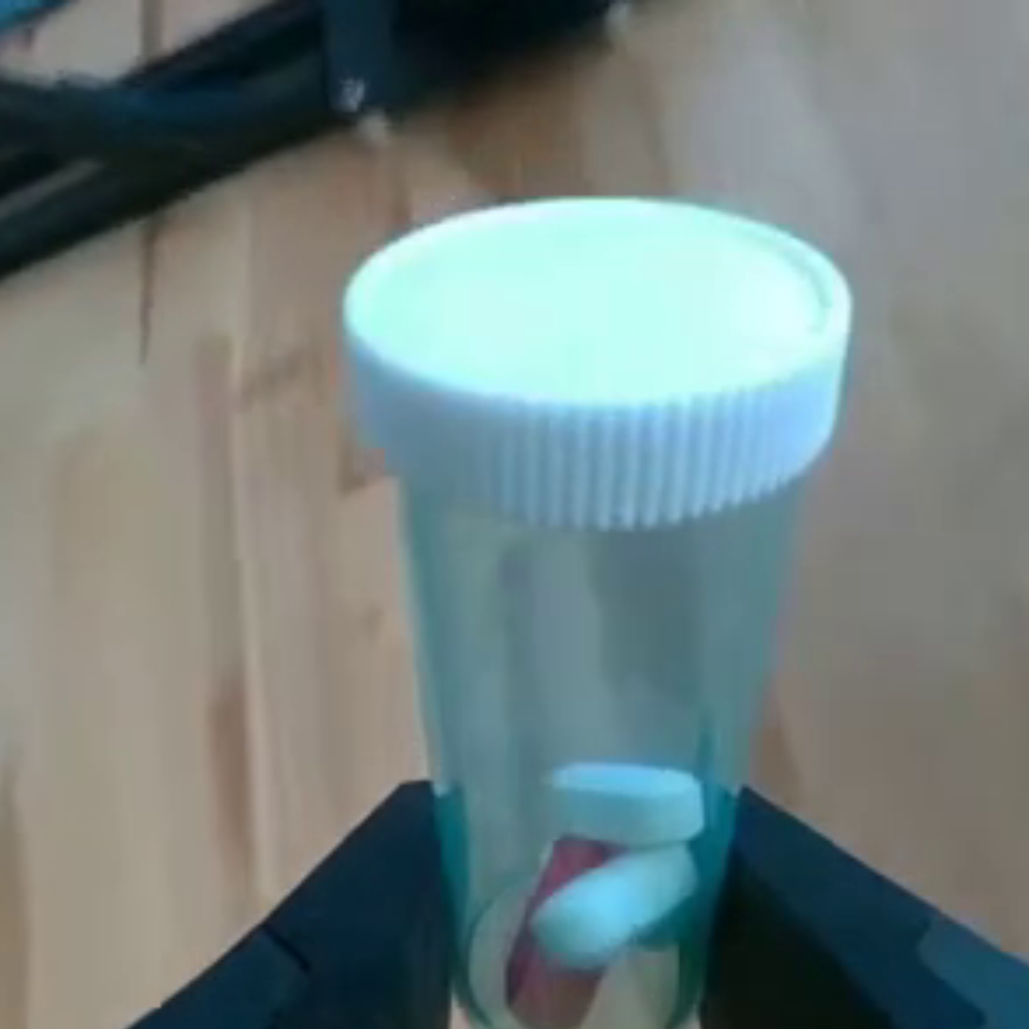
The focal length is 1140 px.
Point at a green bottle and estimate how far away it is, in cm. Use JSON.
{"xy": [589, 666], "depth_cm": 6.9}
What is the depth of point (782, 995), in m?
0.07
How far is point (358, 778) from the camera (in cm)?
36.9
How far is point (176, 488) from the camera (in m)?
0.45
